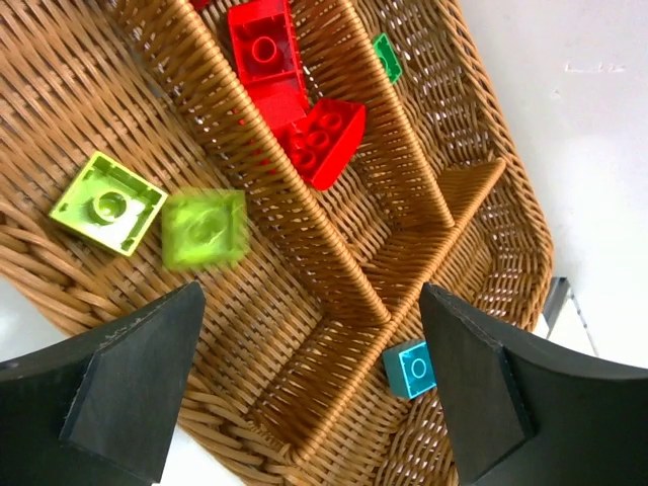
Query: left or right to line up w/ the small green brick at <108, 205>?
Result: left
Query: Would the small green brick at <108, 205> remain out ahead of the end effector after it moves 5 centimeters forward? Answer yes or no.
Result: no
